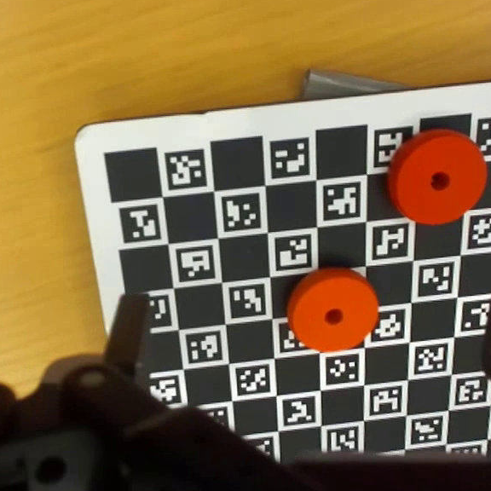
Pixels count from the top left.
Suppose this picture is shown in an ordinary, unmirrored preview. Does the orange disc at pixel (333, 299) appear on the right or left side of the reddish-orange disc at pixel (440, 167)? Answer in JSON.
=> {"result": "left"}
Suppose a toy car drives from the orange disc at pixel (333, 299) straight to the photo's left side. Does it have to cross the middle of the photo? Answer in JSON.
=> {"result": "yes"}
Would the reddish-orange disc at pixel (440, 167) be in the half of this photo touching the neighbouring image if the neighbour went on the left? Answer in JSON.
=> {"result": "no"}
